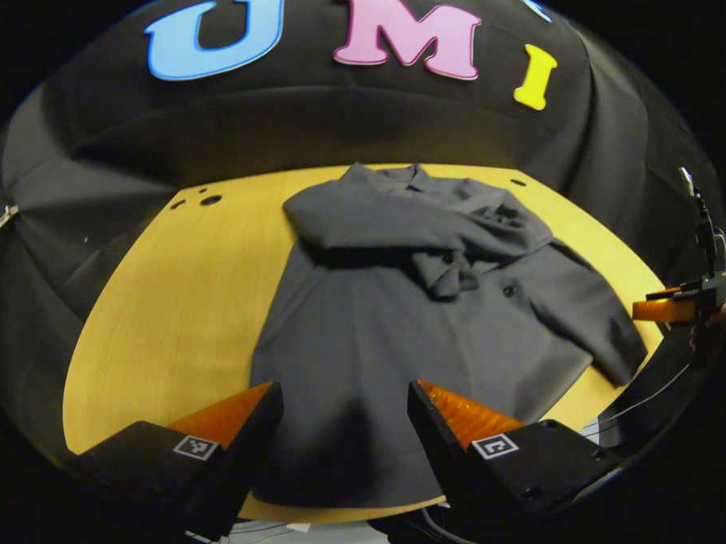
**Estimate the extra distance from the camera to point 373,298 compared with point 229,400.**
15.8 centimetres

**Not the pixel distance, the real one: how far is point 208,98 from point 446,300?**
60.6 centimetres

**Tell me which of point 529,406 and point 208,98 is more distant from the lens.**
Point 208,98

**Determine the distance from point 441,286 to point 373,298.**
7.0 centimetres

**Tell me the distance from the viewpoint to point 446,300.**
25.3 centimetres

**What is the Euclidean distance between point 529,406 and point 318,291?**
24.8 centimetres

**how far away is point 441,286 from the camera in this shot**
24.4 centimetres

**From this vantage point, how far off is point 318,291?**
27.1 centimetres

